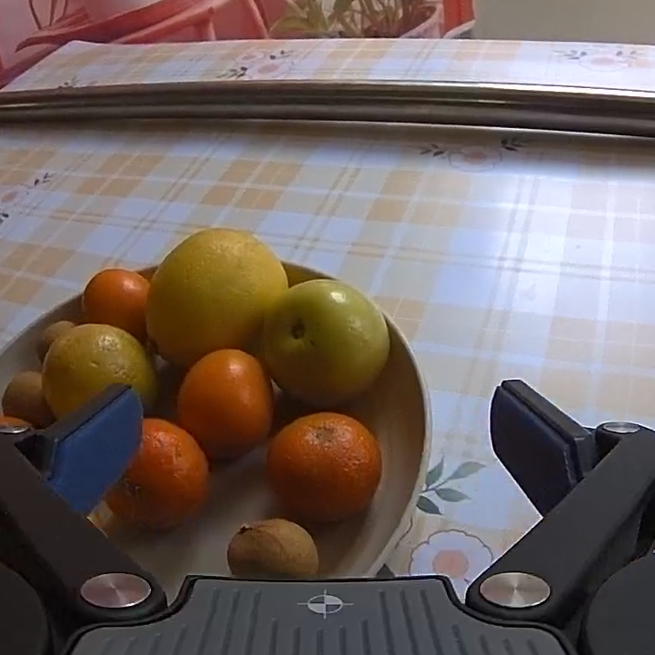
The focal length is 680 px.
1. Is it wrong to say the tangerine at [325, 461] isn't to the left of the long metal pole at [426, 104]?
Yes
2. If I want to set a napkin beside the long metal pole at [426, 104] on the side facing the green apple at [325, 337], which side of the long metal pole at [426, 104] is that in the image, right or left?
Left
3. With equal real widths, which would appear wider in the image: the long metal pole at [426, 104] or the small brown fruit at [269, 546]?
The small brown fruit
4. Measuring distance in pixels from the image's bottom edge, which of the tangerine at [325, 461] or the long metal pole at [426, 104] is farther?
The long metal pole
5. Scanning the photo from top to bottom, which of the tangerine at [325, 461] or the long metal pole at [426, 104] would you reach first?
The long metal pole
